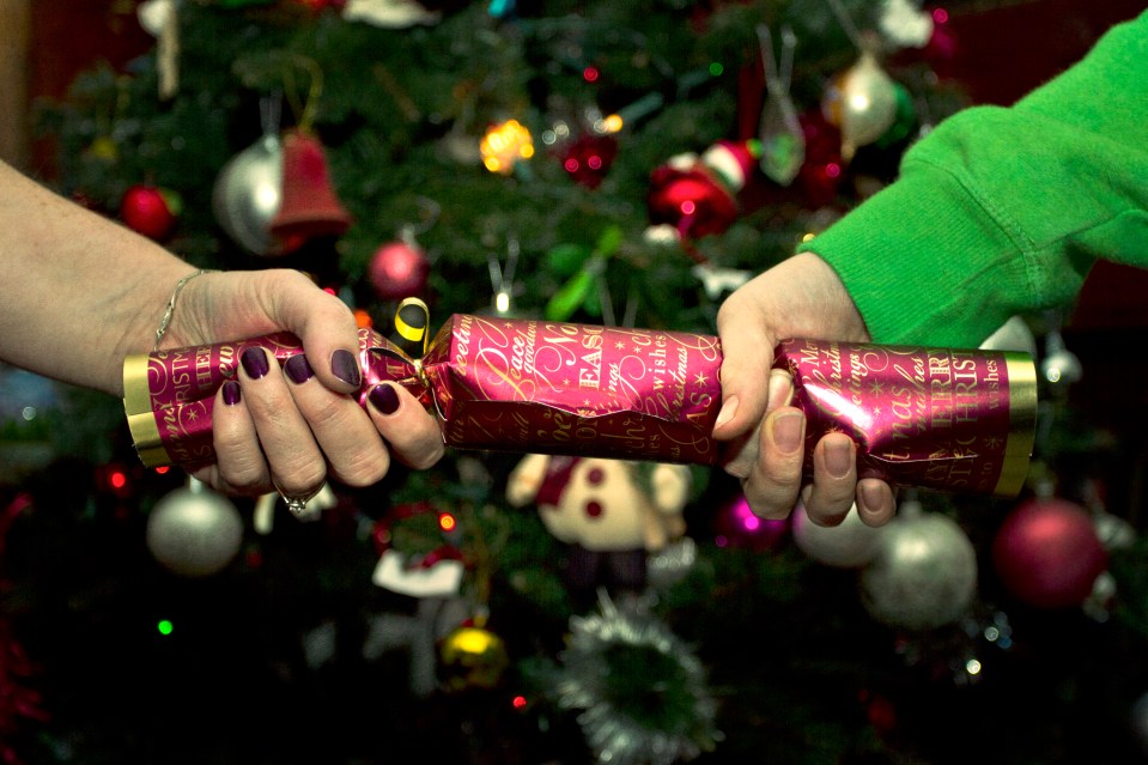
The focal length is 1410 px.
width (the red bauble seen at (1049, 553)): 5.7 centimetres
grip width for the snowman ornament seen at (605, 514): 8.6 centimetres
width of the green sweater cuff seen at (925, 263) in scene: 7.8 centimetres
